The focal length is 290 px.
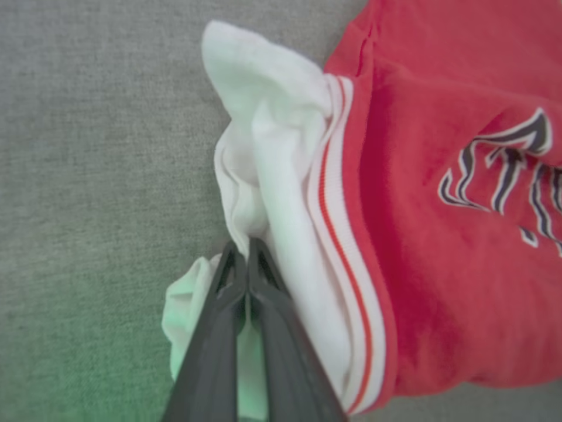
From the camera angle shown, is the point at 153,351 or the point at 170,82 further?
the point at 170,82

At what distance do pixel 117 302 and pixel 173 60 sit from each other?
3.80 inches

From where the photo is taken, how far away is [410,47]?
0.473 ft

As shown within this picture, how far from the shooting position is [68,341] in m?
0.083

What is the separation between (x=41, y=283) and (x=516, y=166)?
20.8 centimetres

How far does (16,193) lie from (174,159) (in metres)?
0.054

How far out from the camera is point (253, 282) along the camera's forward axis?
7.8 centimetres

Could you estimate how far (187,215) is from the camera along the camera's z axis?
0.103 m

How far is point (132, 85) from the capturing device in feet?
0.349

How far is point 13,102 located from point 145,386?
0.362 feet

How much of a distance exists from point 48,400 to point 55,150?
83 mm

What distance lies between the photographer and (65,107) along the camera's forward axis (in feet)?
0.316

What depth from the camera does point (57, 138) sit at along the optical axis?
0.093 m

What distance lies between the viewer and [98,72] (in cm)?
10.3

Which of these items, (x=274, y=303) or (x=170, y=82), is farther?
(x=170, y=82)

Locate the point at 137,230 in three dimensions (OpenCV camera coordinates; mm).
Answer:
(-51, 7, 96)

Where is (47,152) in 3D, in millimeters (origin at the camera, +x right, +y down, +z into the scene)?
(-81, -21, 91)

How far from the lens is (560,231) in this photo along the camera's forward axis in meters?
0.155

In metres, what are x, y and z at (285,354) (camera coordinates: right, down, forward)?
(0.001, 0.032, 0.062)

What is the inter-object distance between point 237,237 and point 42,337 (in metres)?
0.071
